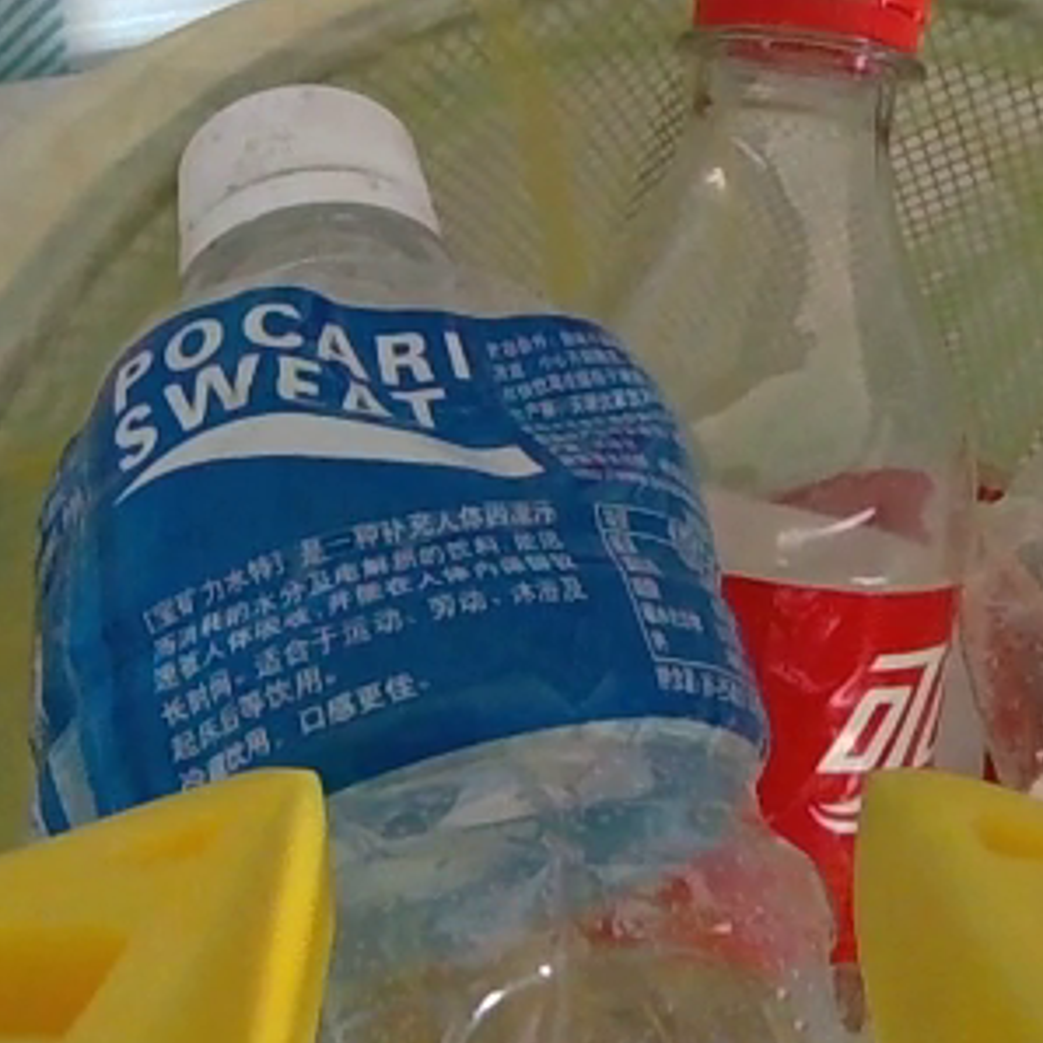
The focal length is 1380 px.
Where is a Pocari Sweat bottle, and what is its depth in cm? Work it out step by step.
Position in the image: (379, 537)
Edge pixels: (38, 784), (714, 577)
Span in pixels = √((714 - 38)² + (784 - 577)²) = 707 px
True span ≈ 5.9 cm
Distance from the camera = focal length · true span / span in pixels = 1380 · 5.9 / 707 = 11.5 cm
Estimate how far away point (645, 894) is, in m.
0.100
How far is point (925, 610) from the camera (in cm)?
16.7
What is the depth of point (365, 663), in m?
0.102
